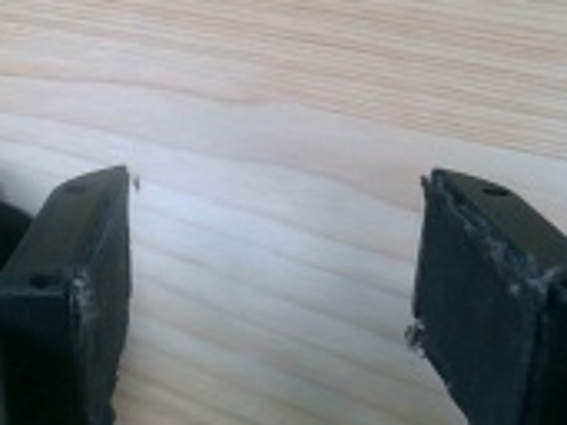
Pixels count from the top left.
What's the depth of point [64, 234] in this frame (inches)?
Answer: 3.3
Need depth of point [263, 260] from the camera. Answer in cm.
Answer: 15.3
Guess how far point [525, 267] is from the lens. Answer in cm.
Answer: 7.9
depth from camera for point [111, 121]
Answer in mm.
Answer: 173
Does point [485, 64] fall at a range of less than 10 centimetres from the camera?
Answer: nope
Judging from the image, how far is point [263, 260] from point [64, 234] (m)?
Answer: 0.074
